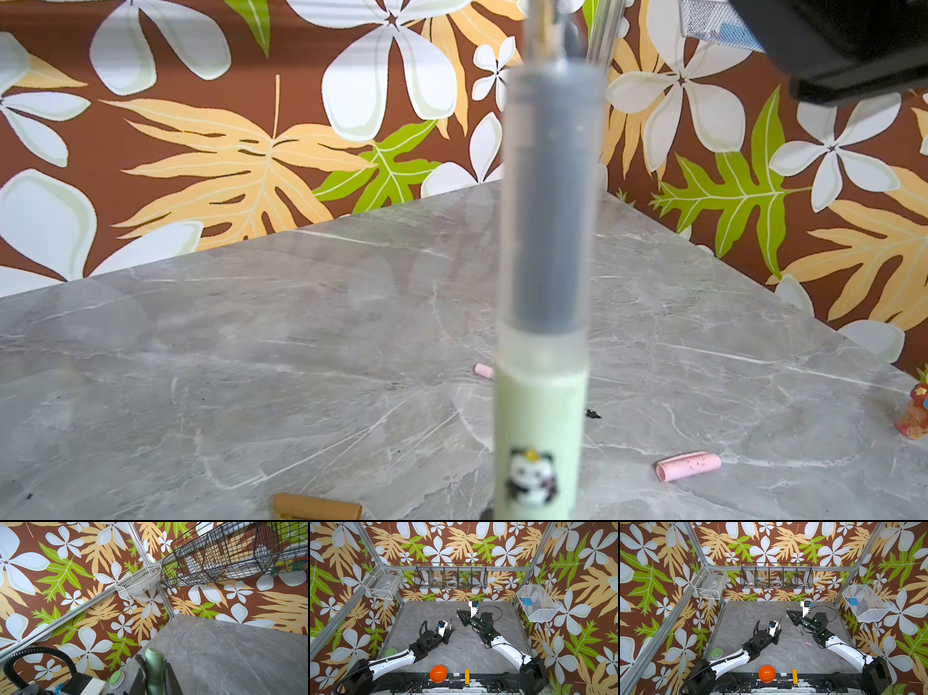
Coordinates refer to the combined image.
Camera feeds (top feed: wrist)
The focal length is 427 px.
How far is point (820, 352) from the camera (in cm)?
51.2
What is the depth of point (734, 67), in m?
0.596
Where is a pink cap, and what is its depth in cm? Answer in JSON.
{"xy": [687, 466], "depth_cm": 35.6}
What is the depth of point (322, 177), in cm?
53.3
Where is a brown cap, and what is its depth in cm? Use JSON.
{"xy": [316, 510], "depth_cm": 28.6}
